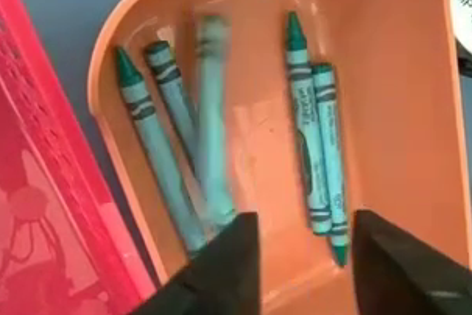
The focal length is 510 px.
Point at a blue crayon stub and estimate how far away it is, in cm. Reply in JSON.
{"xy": [158, 52], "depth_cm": 16.9}
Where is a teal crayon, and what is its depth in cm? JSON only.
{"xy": [296, 56], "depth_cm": 18.8}
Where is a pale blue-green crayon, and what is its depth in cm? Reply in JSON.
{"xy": [137, 99], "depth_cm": 16.8}
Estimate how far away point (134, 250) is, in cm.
12.8
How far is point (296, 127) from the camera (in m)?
0.200
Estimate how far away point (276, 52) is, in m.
0.190
